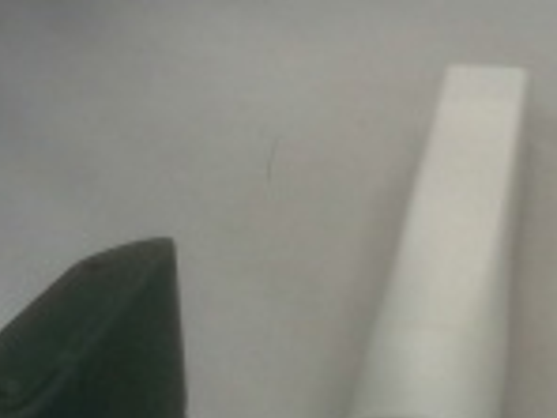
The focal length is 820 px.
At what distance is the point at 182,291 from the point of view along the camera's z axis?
0.580 feet

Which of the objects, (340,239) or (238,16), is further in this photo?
(238,16)

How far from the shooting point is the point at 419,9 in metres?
0.22

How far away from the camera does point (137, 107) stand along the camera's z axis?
0.22m

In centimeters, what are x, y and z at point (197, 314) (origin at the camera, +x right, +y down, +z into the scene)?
(-1.6, 2.2, 17.2)

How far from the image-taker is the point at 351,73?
211 millimetres

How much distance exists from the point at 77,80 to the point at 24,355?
0.17 m

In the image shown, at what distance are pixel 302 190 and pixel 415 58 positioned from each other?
0.05 m

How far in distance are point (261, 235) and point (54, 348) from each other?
0.354 feet

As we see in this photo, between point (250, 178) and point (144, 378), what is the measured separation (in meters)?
0.11

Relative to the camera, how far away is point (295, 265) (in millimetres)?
174

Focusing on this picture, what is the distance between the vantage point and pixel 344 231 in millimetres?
178

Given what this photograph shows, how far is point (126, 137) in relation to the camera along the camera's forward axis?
0.21 metres

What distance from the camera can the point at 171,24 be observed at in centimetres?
24.0

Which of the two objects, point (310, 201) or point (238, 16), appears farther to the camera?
point (238, 16)

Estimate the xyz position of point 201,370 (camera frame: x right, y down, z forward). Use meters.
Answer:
(-0.014, 0.032, 0.163)

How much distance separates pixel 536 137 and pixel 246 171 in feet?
0.22

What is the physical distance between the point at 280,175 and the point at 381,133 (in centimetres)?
2.6

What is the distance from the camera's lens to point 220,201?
7.52 inches

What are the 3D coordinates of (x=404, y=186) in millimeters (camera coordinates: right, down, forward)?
(29, -5, 182)
